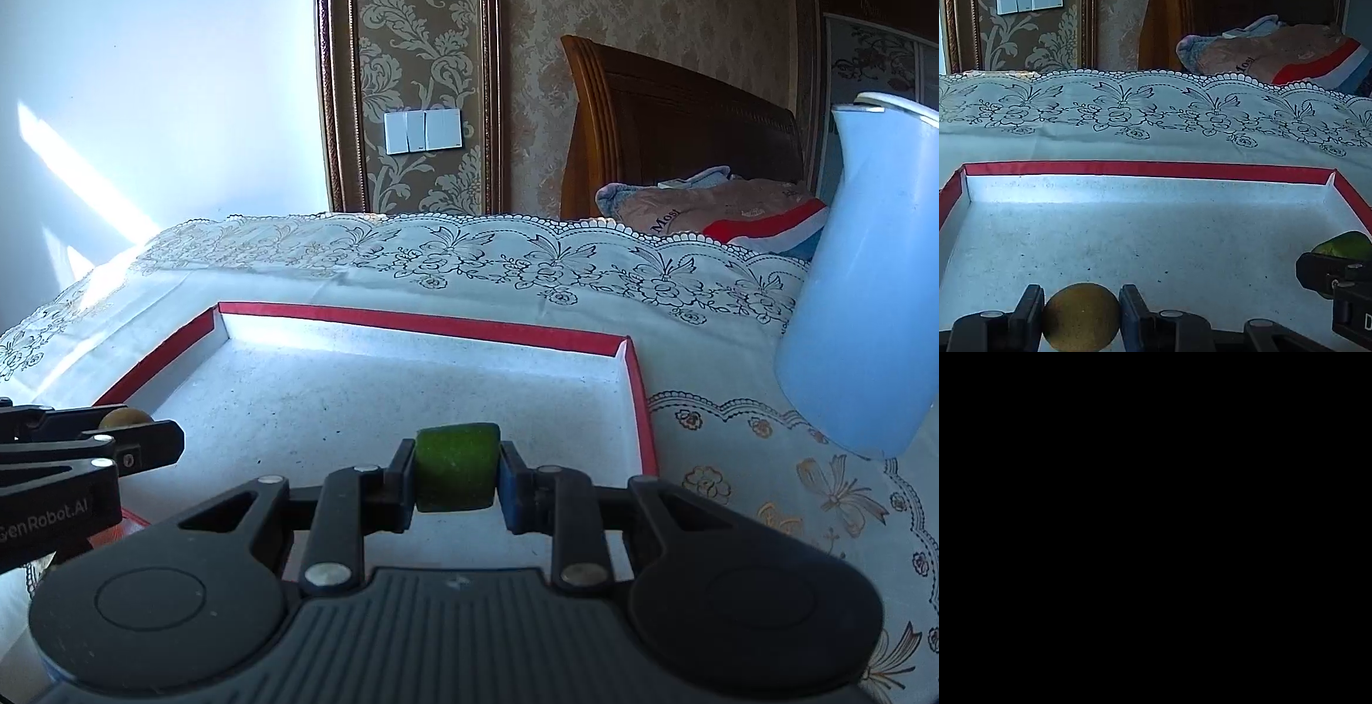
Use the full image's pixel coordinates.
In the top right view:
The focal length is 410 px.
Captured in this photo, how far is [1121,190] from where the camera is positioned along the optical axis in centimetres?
31.1

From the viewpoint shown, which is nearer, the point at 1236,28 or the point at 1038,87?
the point at 1038,87

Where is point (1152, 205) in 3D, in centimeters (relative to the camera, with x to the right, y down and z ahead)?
(-0.2, 2.2, 31.6)

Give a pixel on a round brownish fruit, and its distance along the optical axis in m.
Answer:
[1081,318], 0.126 m

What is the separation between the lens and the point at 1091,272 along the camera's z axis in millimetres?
251

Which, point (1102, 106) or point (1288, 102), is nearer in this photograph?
point (1102, 106)

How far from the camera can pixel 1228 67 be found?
3.427 feet

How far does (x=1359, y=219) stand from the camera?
0.30m

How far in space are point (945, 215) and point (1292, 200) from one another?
273 millimetres

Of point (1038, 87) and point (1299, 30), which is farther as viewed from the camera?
point (1299, 30)

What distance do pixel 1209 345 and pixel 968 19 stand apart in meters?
0.82

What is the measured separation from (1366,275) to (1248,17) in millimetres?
1471

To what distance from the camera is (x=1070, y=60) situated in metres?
0.99

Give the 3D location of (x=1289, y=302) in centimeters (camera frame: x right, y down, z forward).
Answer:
(8.8, 7.8, 24.5)

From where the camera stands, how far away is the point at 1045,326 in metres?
0.13

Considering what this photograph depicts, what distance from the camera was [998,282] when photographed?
231 mm

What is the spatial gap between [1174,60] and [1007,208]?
37.94 inches

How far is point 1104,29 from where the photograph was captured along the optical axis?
1.10 metres
